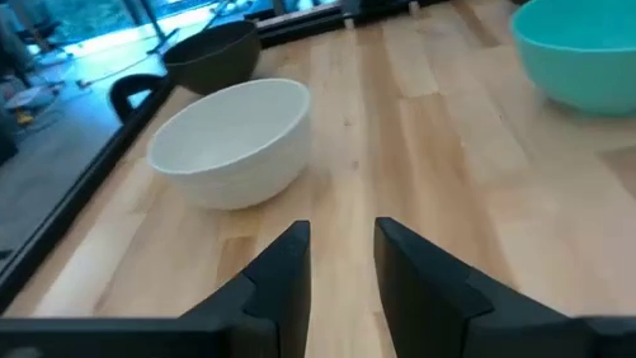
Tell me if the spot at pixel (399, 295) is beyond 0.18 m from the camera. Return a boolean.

false

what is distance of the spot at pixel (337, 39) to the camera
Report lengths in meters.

The spot at pixel (337, 39) is at a depth of 0.656 m.

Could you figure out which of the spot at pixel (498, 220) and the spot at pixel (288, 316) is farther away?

Of the spot at pixel (498, 220) and the spot at pixel (288, 316), the camera is farther from the spot at pixel (498, 220).

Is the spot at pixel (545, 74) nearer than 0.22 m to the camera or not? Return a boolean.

false

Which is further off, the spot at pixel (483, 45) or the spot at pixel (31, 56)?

Between the spot at pixel (31, 56) and the spot at pixel (483, 45), the one that lies farther from the camera is the spot at pixel (31, 56).

